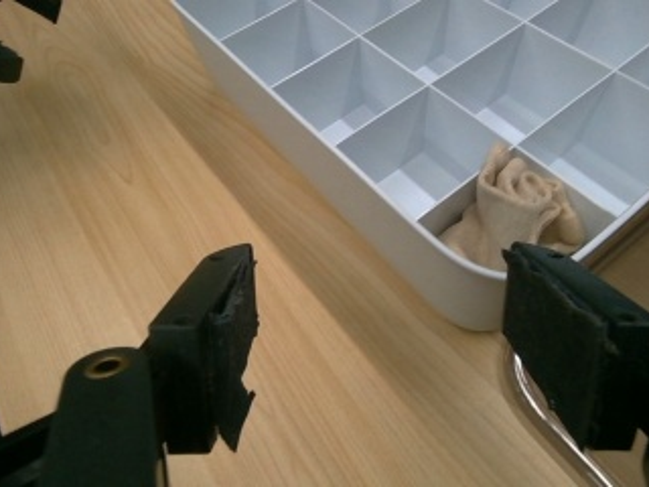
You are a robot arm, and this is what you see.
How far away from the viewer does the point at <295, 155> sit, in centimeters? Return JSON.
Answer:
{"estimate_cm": 27.2}
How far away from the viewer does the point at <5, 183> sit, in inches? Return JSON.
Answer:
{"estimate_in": 13.1}
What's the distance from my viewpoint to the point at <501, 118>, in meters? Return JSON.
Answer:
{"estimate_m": 0.292}
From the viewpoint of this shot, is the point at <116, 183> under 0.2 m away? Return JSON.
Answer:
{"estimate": false}
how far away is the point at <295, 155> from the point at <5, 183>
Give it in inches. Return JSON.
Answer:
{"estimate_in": 8.9}
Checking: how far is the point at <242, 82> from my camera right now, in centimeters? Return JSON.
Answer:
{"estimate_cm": 25.8}
